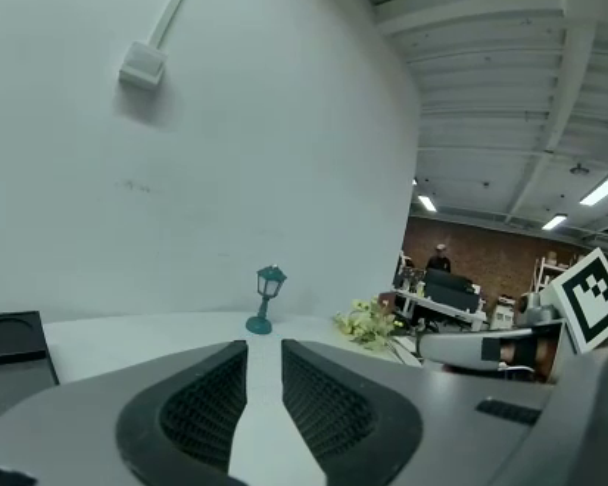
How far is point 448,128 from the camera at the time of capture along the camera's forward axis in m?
2.40

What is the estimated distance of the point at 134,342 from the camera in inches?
13.82

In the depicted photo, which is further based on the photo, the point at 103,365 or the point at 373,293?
the point at 373,293

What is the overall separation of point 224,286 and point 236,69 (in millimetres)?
649

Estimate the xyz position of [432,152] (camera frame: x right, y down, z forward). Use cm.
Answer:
(211.7, -143.0, 328.6)

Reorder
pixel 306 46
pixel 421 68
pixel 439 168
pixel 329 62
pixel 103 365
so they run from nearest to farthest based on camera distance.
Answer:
1. pixel 103 365
2. pixel 306 46
3. pixel 329 62
4. pixel 421 68
5. pixel 439 168

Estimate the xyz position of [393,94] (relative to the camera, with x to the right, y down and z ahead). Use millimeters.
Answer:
(667, -1026, 1364)

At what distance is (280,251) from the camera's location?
0.79 meters

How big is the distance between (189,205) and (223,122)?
9.69 inches

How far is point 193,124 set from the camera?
464mm

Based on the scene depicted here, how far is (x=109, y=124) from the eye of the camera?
319 millimetres

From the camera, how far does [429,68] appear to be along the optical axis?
5.141 ft

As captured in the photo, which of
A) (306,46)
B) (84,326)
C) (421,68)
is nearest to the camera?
(84,326)

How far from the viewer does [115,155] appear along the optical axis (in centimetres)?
34.6

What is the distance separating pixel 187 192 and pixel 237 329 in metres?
0.39

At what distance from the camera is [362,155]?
1126 mm

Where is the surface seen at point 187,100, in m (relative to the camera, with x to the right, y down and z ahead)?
(-0.277, -0.355, 0.436)

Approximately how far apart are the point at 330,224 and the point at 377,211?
1.744 ft

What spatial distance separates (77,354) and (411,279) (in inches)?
171.24

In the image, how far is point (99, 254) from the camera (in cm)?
35.7

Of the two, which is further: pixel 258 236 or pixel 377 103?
pixel 377 103

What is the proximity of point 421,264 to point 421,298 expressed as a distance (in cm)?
234.7
